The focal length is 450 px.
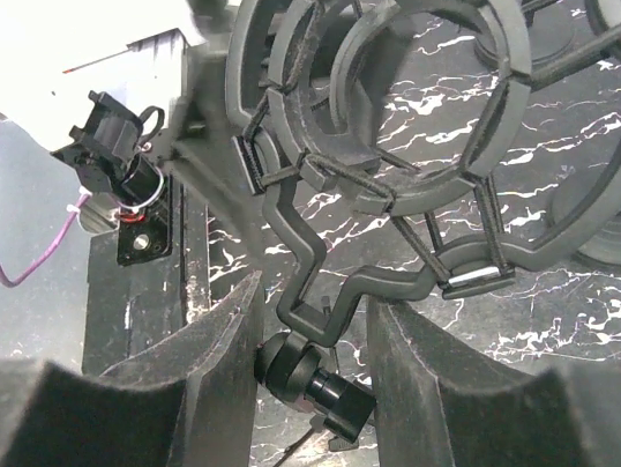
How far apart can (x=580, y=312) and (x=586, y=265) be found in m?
0.047

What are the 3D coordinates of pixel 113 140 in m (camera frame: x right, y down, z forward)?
(-0.207, -0.098, 0.477)

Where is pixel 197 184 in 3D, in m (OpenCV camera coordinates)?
(-0.064, -0.028, 0.259)

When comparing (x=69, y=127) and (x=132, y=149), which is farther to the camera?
(x=132, y=149)

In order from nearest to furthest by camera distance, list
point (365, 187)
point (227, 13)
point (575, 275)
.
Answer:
point (365, 187)
point (227, 13)
point (575, 275)

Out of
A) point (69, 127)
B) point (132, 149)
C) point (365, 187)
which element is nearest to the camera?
point (365, 187)

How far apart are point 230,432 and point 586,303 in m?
0.406

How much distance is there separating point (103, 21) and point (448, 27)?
1.724ft

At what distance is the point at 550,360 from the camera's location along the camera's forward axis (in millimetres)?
385

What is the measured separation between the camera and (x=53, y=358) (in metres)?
0.521

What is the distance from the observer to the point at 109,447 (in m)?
0.046

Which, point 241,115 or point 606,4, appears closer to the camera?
point 606,4

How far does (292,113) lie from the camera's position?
0.374 feet

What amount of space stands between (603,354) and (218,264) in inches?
15.19

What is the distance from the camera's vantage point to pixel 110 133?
0.473 m

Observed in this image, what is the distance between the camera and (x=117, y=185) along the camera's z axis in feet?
1.714

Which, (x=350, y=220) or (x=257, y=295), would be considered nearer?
(x=257, y=295)

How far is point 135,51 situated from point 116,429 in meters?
0.821

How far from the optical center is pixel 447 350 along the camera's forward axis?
8.5cm

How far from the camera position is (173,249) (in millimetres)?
547

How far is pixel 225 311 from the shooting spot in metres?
0.109

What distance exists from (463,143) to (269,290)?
0.884 ft

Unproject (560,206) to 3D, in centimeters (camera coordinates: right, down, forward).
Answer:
(24.0, -2.6, 42.6)
